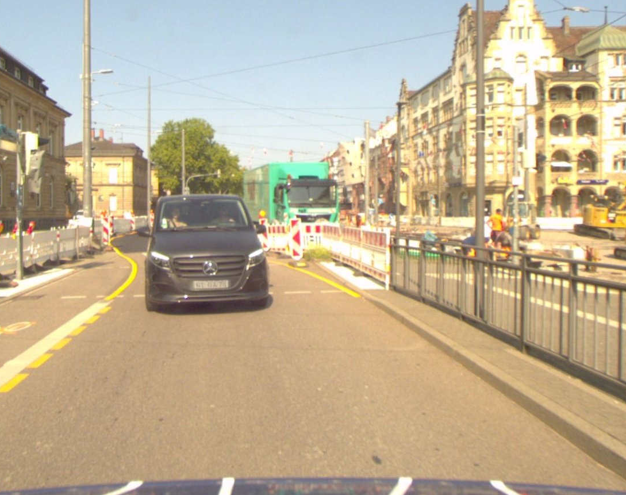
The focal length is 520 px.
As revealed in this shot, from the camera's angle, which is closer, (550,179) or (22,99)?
(22,99)

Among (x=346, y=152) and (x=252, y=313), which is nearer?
(x=252, y=313)

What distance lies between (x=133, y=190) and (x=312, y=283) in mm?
65414

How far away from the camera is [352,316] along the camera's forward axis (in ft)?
26.7

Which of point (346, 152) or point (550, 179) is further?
point (550, 179)

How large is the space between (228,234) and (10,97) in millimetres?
30872

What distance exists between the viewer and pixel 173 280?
724 centimetres

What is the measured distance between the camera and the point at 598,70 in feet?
186

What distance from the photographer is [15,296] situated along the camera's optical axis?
9.81 metres

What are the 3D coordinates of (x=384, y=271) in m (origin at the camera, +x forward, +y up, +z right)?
(9.96, -0.42, 1.18)

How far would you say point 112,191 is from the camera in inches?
2773

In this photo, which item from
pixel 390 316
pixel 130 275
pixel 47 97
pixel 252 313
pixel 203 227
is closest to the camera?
pixel 390 316

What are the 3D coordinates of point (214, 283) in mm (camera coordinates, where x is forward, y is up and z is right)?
(8114, -565, -1612)

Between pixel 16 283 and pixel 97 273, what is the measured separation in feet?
8.31

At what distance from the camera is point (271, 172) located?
2132cm

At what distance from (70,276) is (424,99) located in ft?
223

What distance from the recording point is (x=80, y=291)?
1069 centimetres

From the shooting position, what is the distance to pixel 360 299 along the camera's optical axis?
9367 mm

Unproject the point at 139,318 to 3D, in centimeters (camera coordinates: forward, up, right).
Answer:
(803, -113, -281)

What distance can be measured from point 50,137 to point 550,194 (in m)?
47.7

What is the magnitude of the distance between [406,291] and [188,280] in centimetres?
363

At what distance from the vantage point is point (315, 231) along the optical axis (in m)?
16.3

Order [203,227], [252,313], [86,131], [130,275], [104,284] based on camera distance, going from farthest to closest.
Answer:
[86,131]
[130,275]
[104,284]
[203,227]
[252,313]
